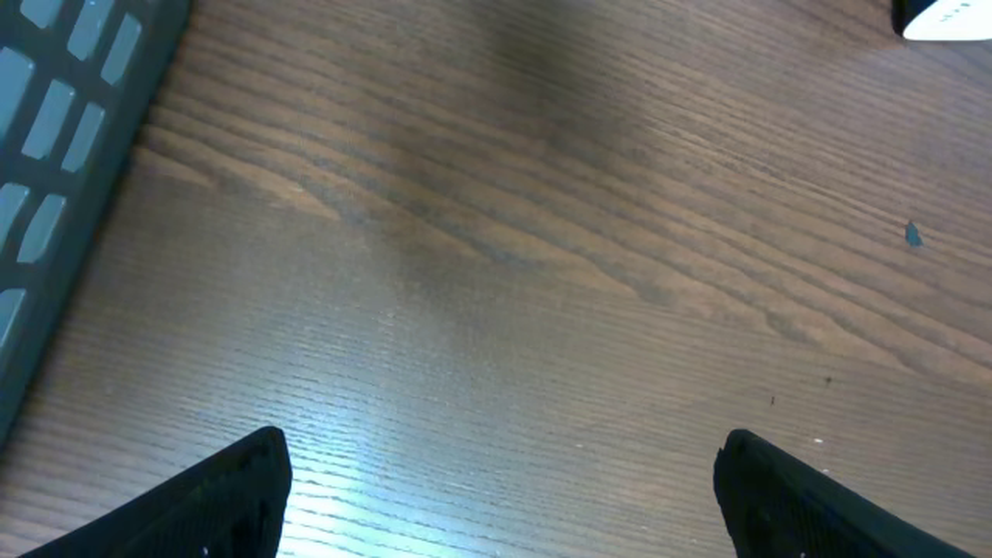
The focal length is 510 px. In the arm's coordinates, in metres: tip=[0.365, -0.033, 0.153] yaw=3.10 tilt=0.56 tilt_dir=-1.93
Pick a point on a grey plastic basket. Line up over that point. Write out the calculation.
Grey plastic basket: pixel (84, 47)
Going straight down, the gripper lands at: (436, 368)
Offset right in the picture ≈ -0.124 m
Offset up in the picture ≈ 0.115 m
Picture right, in the arm's axes = (cos(yaw), sin(yaw)) = (cos(3.10), sin(3.10)) = (-0.999, 0.042)
Picture up, in the arm's axes = (-sin(yaw), cos(yaw)) = (-0.042, -0.999)
Move = offset right * picture right + offset up * picture up = -0.124 * (-0.999, 0.042) + 0.115 * (-0.042, -0.999) = (0.119, -0.120) m
Target = tip + move = (0.365, -0.033) + (0.119, -0.120) = (0.484, -0.153) m
Distance to move = sqrt(0.119^2 + (-0.120)^2) = 0.169 m
Lined up before moving (within 0.02 m)? 0.169 >= 0.02, so no
